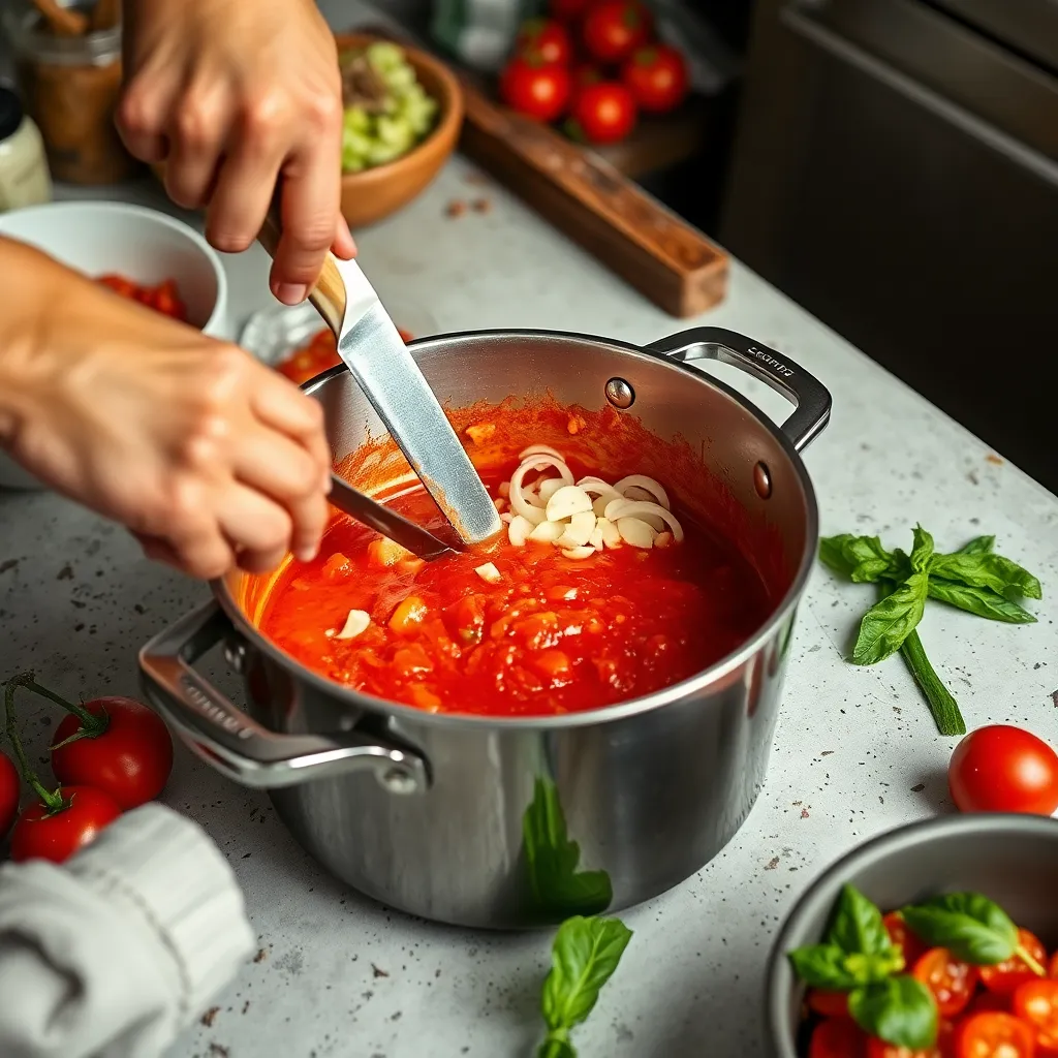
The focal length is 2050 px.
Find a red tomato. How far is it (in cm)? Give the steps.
Location: (116, 752)
Opposite edges: (54, 745), (172, 758)
Span in the image = √((172 − 54)² + (758 − 745)²) = 119 px
Real span ≈ 5.2 cm
Distance from the camera = focal length × real span ÷ span in the image = 2050 × 5.2 ÷ 119 = 89.6 cm
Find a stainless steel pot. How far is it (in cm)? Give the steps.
Location: (526, 773)
Opposite edges: (331, 868), (822, 386)
Span in the image = √((822 − 331)² + (868 − 386)²) = 688 px
Real span ≈ 27.2 cm
Distance from the camera = focal length × real span ÷ span in the image = 2050 × 27.2 ÷ 688 = 81.0 cm
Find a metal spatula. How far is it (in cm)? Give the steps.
Location: (398, 391)
Opposite edges: (274, 210), (490, 536)
Span in the image = √((490 − 274)² + (536 − 210)²) = 391 px
Real span ≈ 17.1 cm
Distance from the camera = focal length × real span ÷ span in the image = 2050 × 17.1 ÷ 391 = 89.7 cm
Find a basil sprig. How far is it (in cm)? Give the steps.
Location: (912, 591)
Opposite edges: (823, 562), (1034, 619)
Span in the image = √((1034 − 823)² + (619 − 562)²) = 219 px
Real span ≈ 10.6 cm
Distance from the camera = focal length × real span ÷ span in the image = 2050 × 10.6 ÷ 219 = 99.2 cm
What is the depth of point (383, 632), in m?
0.90
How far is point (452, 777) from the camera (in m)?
0.78
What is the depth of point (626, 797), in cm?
79.3
